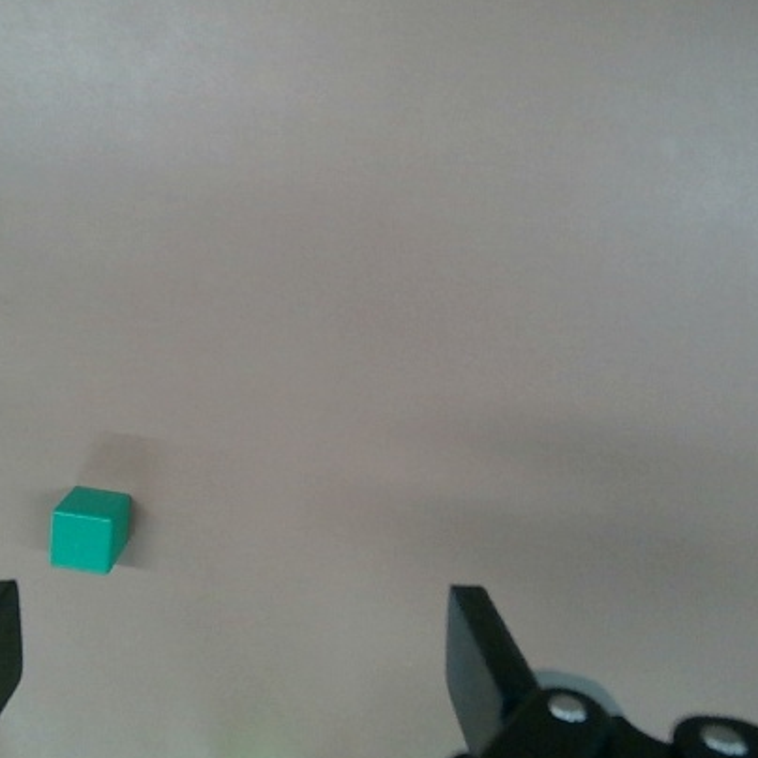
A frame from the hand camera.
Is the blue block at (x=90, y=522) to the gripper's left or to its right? For alignment with the blue block at (x=90, y=522), the direction of travel is left.
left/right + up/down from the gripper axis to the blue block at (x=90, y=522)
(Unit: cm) In the gripper frame, pointing the fingers straight at the blue block at (x=90, y=522) calls for a shift of 14.1 cm left and 13.0 cm down.
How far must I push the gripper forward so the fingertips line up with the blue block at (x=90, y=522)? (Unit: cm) The remaining forward travel before the fingers are even with the blue block at (x=90, y=522) is 39.3 cm.
